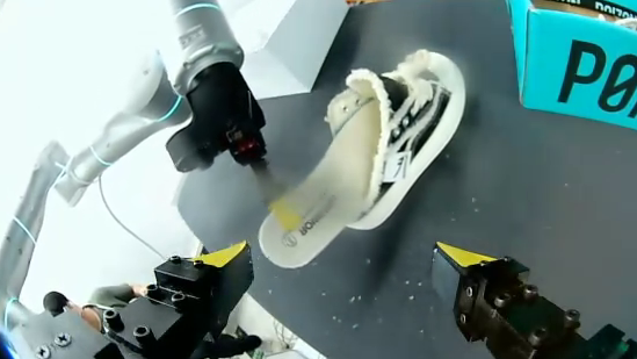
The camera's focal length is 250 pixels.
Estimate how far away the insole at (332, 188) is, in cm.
26.6
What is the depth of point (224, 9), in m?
1.332
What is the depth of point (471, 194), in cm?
25.5
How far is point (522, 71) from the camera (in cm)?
21.8
